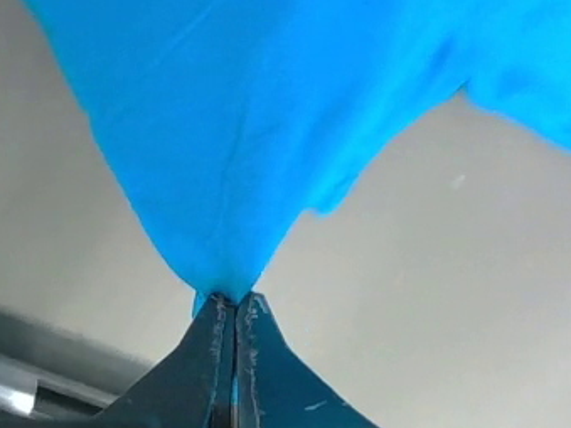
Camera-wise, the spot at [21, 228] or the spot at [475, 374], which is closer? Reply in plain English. The spot at [21, 228] is in front.
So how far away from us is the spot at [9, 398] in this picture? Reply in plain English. It's about 28.6 cm away.
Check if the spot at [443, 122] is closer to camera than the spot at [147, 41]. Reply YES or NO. NO.
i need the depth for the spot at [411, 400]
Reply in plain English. Estimated at 34.4 cm.
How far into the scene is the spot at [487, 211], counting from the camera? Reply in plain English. Maybe 30.2 cm.
